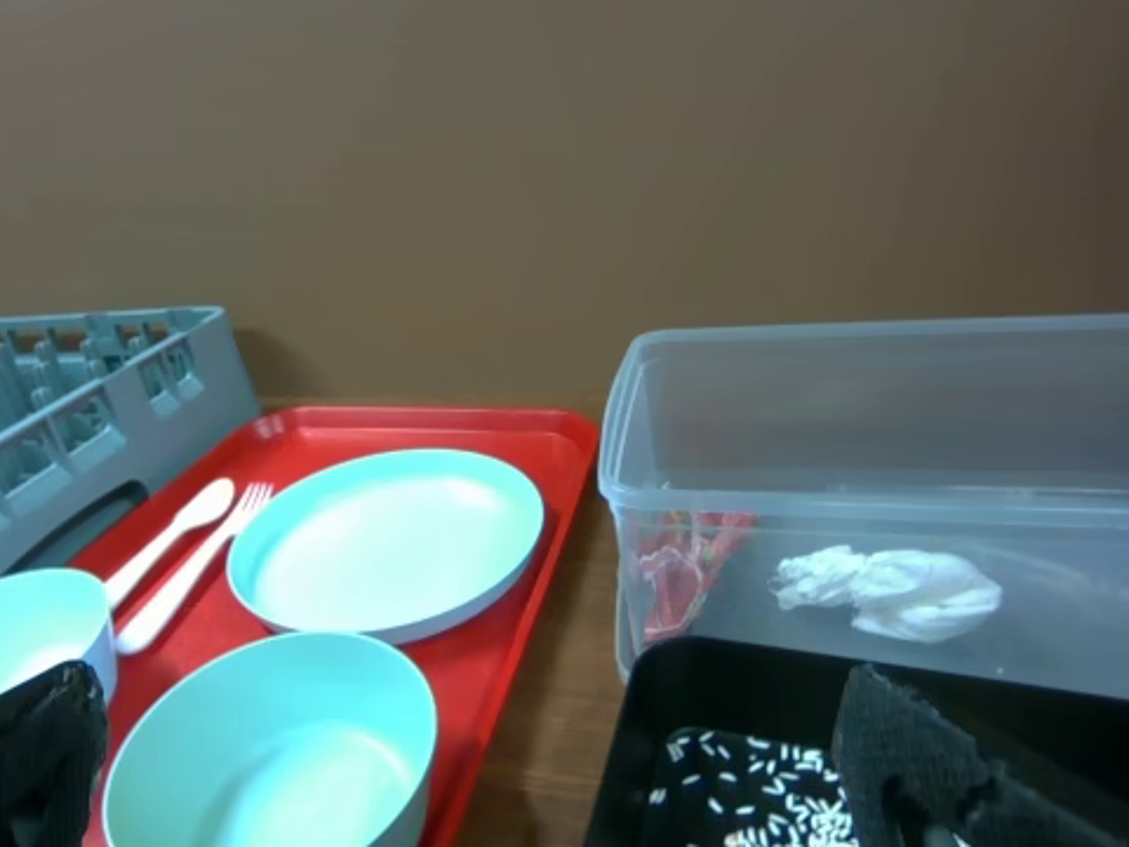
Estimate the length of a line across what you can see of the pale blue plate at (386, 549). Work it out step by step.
Actual size ≈ 17.6 cm
Edges: (234, 547), (532, 547)
Apparent size = 532 - 234 = 298 px
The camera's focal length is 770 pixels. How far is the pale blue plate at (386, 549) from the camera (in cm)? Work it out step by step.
Distance from the camera = focal length * actual size / apparent size = 770 * 17.6 / 298 = 45.5 cm
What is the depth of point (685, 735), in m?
0.31
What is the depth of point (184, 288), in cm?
69.7
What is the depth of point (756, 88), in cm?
49.6
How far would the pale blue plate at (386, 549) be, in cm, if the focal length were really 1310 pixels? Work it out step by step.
Distance from the camera = focal length * actual size / apparent size = 1310 * 17.6 / 298 = 77.4 cm
